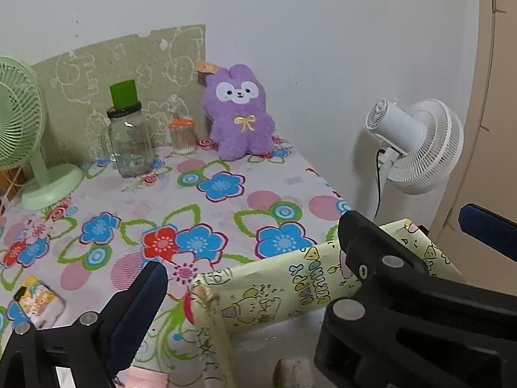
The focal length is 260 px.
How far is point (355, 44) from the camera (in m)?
0.618
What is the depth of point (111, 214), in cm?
38.4
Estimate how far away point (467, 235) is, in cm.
94.7
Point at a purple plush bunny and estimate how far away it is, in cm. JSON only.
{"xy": [233, 97], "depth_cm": 51.0}
